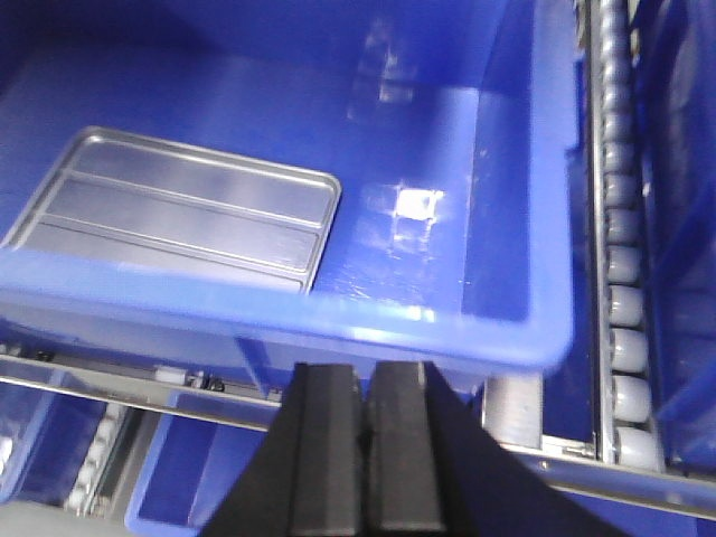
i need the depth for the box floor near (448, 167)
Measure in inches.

about 18.8 inches

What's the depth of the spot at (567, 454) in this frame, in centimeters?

about 35.7 centimeters

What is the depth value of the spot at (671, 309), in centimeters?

about 38.6 centimeters

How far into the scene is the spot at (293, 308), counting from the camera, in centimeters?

about 22.6 centimeters

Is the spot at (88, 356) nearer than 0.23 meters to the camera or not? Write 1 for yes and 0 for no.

0

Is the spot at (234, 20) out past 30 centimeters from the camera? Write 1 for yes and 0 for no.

1

